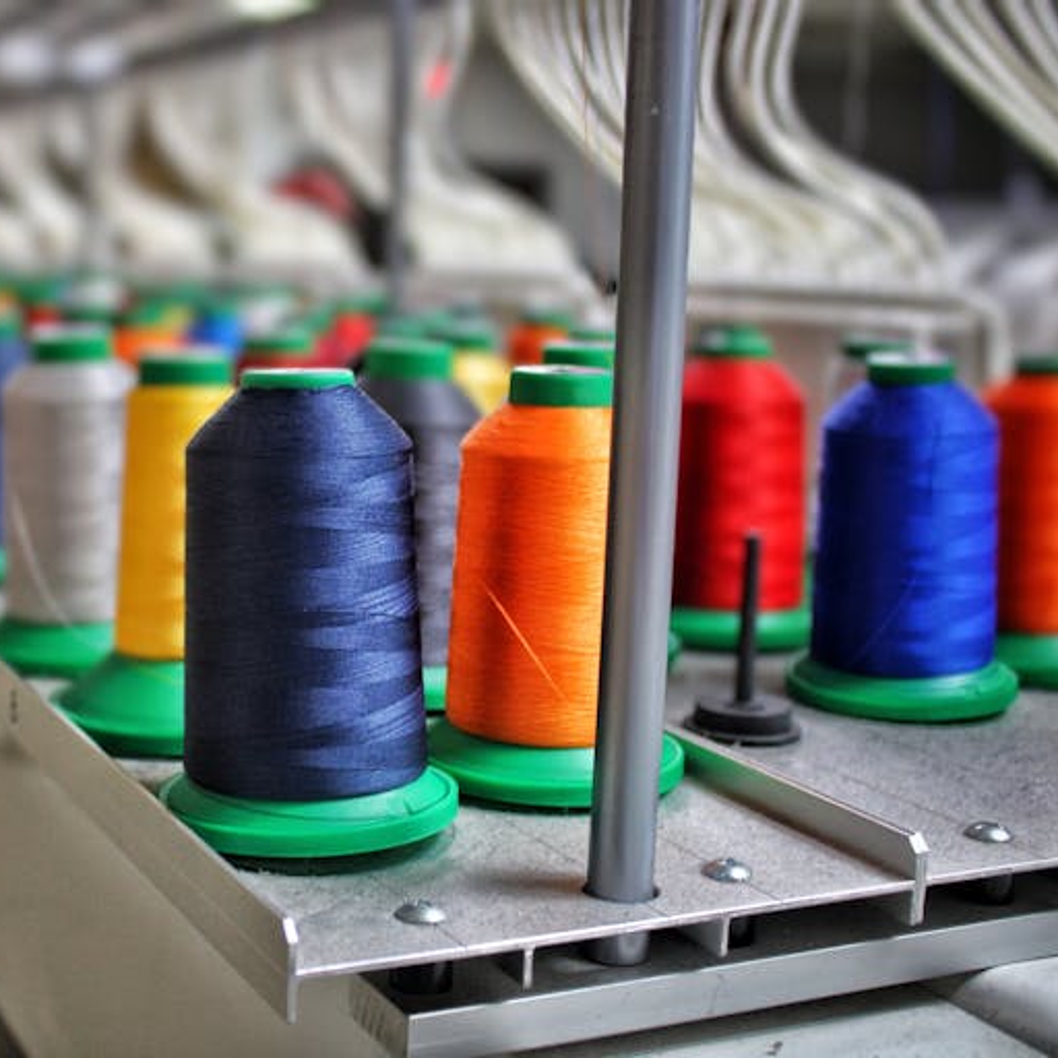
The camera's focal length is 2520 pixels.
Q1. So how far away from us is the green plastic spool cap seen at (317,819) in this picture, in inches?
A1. 24.1 in

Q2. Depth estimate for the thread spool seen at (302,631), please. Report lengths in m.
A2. 0.614 m

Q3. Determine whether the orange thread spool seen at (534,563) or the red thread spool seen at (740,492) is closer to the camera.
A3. the orange thread spool

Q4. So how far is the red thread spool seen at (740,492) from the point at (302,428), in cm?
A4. 22.5 cm

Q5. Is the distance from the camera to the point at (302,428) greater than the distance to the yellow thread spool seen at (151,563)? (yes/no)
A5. no

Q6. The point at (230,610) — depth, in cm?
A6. 62.1 cm

